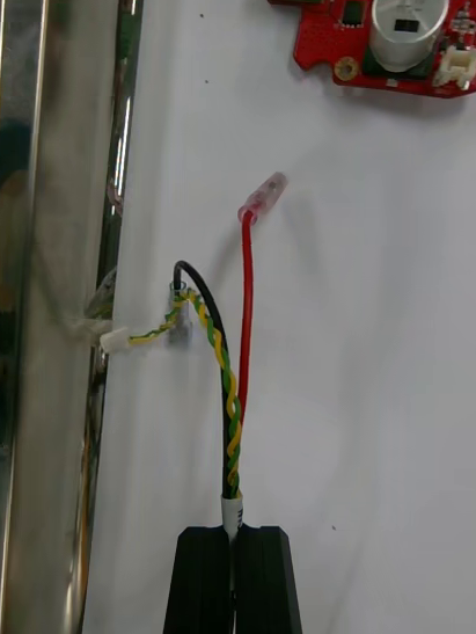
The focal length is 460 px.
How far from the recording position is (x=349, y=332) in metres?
0.133

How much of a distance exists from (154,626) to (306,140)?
161 millimetres

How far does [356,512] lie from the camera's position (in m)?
0.141

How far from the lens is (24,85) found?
4.04 inches

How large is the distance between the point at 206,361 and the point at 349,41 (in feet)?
0.312

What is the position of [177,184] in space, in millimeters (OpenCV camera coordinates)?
(-17, -38, 132)

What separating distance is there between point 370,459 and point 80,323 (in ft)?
0.309

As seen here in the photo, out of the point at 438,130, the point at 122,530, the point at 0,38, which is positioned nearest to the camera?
the point at 0,38

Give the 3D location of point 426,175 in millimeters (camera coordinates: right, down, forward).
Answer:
(52, -39, 126)

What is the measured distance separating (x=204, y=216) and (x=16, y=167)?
50 millimetres

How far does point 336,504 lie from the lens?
0.141 meters

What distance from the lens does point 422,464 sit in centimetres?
13.7

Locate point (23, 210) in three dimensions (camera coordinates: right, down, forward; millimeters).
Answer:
(-51, -25, 107)

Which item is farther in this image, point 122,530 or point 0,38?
point 122,530

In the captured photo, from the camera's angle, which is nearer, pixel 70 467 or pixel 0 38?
pixel 0 38

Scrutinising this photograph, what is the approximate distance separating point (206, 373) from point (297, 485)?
0.146 ft

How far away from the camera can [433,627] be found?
0.471ft

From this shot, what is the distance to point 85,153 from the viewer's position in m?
0.118

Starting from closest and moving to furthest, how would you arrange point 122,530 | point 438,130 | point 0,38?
point 0,38 → point 438,130 → point 122,530

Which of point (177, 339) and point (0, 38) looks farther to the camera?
point (177, 339)

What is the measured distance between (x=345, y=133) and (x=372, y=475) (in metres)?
0.100

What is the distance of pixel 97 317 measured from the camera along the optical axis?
13.4 cm

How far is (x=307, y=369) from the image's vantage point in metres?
0.136
